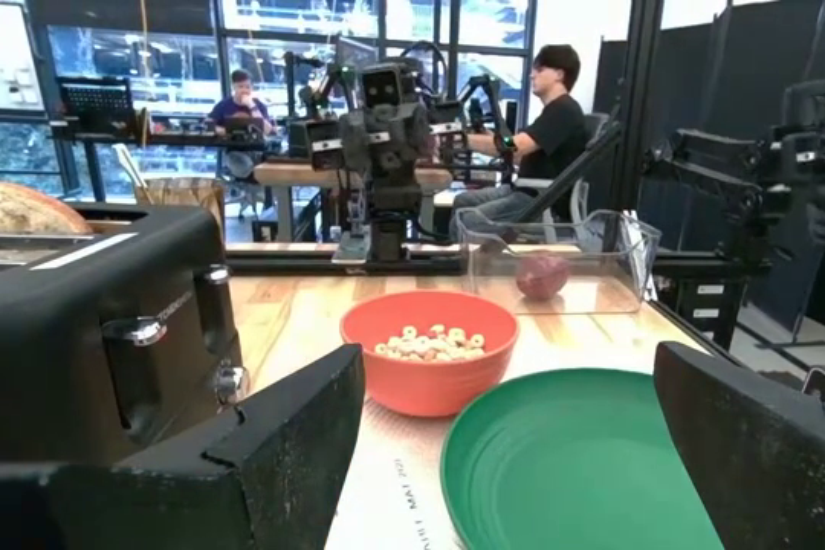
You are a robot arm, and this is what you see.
**Determine whether the bowl at pixel (422, 388) is within 0.67 meters of the end-effector fingertips.**
Yes.

